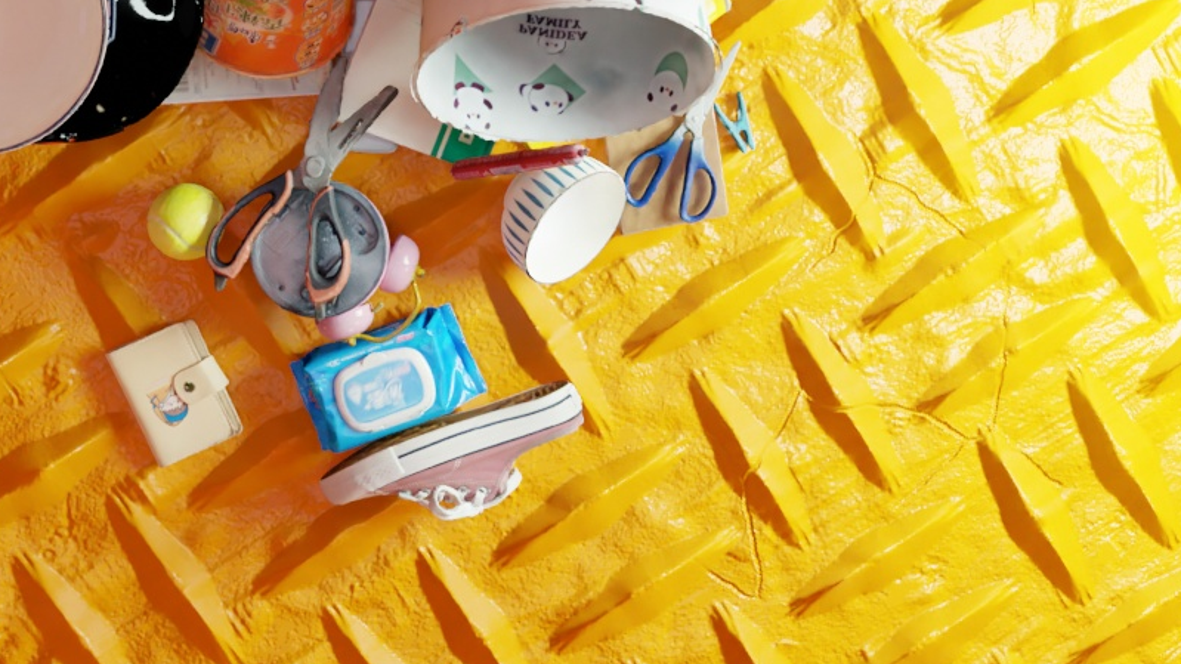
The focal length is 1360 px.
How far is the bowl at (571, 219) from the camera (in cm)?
116.9
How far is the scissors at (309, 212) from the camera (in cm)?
112.9
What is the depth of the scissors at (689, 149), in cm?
118.6
